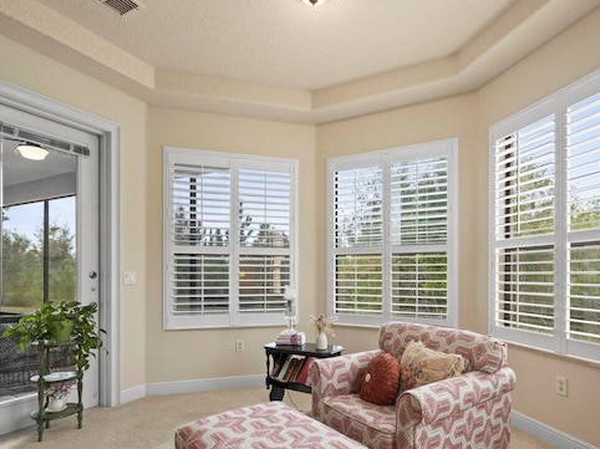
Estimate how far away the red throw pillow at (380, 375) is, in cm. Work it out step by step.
Edges: (380, 352), (380, 405)
Actual size ≈ 31.0 cm
Apparent size = 405 − 352 = 53 px
Focal length ≈ 400 px
Distance = focal length × actual size / apparent size = 400 × 31.0 / 53 = 234.0 cm
